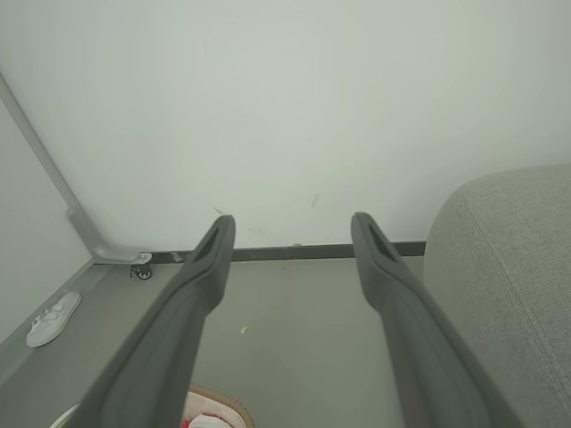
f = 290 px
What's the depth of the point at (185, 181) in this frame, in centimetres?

75.0 centimeters

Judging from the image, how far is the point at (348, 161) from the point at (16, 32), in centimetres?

77.9 centimeters

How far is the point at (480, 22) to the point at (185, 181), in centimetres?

67.6 centimeters

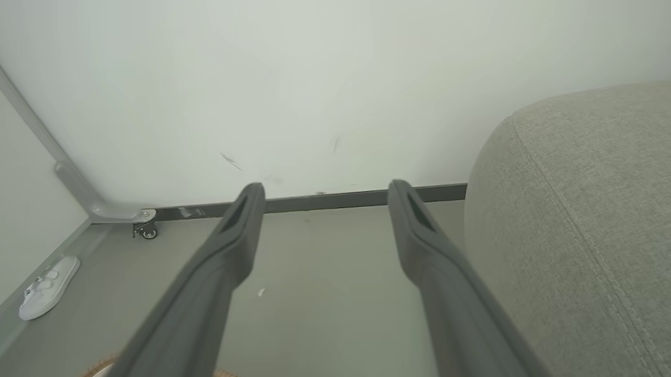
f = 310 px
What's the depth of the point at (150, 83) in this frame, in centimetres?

59.9 centimeters

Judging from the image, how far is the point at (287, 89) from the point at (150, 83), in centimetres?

28.4 centimeters

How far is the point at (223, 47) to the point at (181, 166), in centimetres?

33.2 centimeters

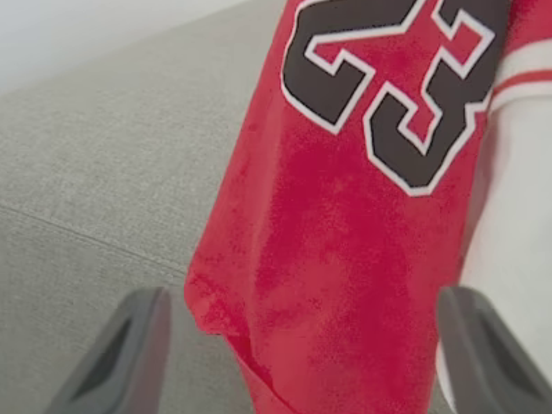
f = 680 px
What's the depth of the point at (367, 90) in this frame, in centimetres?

24.0 centimeters

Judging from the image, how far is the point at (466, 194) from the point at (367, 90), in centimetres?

5.0 centimeters

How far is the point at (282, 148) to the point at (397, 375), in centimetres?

9.7 centimeters

